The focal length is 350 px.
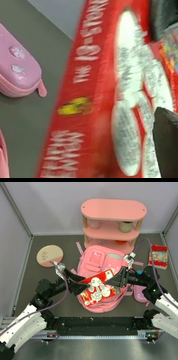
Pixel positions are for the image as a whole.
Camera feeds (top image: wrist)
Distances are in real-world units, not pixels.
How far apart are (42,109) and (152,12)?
0.40 m

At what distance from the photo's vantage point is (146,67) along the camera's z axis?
0.659ft

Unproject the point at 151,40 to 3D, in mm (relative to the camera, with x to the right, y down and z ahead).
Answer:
(36, -29, 213)

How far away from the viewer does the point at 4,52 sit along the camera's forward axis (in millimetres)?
535

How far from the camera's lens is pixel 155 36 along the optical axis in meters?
0.21

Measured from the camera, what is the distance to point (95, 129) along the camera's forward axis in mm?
120

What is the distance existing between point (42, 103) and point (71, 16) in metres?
0.30

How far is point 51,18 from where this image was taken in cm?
80.6

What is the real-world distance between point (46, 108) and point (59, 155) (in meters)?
0.48

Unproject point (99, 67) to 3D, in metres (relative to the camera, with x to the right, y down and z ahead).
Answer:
(0.004, -0.008, 0.134)

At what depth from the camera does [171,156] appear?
13.1 cm

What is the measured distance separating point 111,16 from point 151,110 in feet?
0.24

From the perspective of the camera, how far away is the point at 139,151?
176 millimetres

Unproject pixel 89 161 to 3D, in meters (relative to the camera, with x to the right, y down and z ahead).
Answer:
(0.000, 0.023, 0.113)

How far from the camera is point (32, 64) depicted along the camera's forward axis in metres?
0.57

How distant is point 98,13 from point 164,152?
2.47 inches

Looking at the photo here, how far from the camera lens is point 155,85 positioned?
215mm

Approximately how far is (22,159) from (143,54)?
34.1cm
